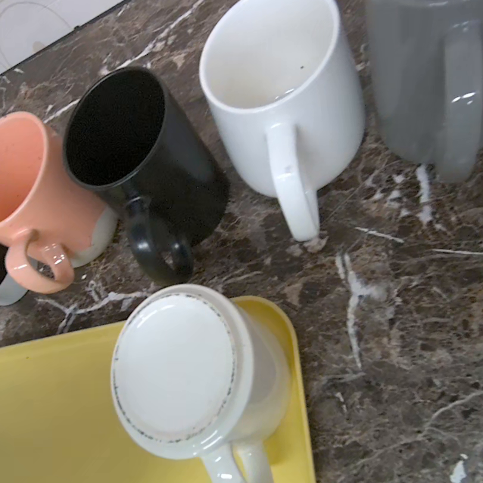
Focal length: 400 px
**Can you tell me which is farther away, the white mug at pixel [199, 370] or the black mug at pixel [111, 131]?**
the black mug

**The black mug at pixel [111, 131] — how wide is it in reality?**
7.0 centimetres

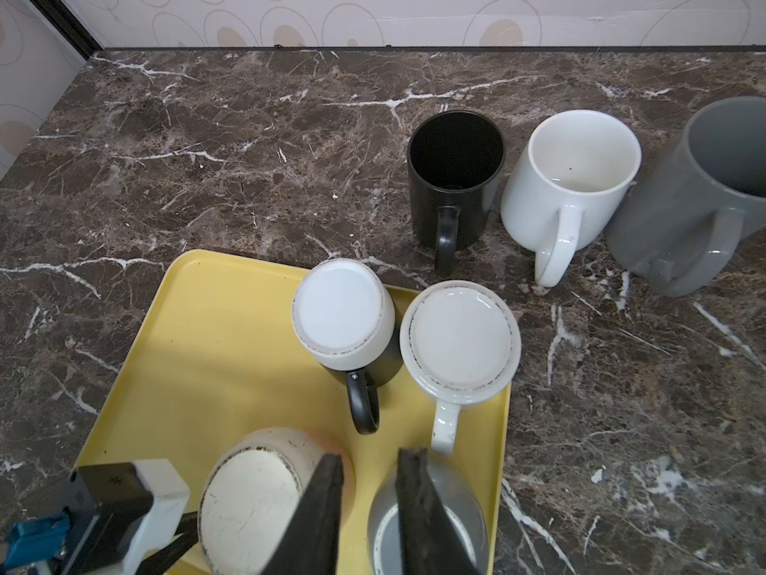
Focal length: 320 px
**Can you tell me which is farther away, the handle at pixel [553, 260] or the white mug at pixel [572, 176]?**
the white mug

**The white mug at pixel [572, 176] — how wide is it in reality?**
8.4 centimetres

